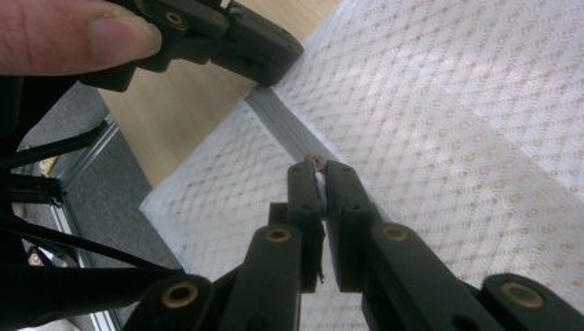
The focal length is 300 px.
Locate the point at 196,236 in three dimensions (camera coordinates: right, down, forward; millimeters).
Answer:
(-51, 38, 160)

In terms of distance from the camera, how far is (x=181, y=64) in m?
0.190

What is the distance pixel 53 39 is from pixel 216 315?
79 mm

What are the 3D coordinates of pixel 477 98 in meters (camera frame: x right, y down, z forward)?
(0.077, -0.027, 0.123)

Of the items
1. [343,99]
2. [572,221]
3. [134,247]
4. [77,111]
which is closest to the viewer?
[572,221]

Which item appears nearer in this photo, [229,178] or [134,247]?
[229,178]

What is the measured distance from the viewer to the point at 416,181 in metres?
0.127

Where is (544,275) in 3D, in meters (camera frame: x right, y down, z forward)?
(0.091, 0.040, 0.107)

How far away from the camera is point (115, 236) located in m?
1.060

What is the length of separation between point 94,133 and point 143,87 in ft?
3.769

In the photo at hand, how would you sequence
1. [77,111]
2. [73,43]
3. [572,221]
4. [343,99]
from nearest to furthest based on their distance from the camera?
1. [73,43]
2. [572,221]
3. [343,99]
4. [77,111]

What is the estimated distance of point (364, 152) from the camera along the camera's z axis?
13.7cm

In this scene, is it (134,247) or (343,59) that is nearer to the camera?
(343,59)

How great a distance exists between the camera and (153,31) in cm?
9.4

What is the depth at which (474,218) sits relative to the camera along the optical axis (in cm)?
11.8

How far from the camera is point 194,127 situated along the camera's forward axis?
0.178 m

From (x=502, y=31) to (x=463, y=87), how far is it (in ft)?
0.086

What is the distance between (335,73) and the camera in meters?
0.148

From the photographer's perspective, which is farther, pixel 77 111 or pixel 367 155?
pixel 77 111

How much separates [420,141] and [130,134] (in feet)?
0.586

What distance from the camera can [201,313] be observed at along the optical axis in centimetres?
5.1

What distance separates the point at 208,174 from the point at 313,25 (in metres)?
0.100

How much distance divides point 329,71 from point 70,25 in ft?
0.346
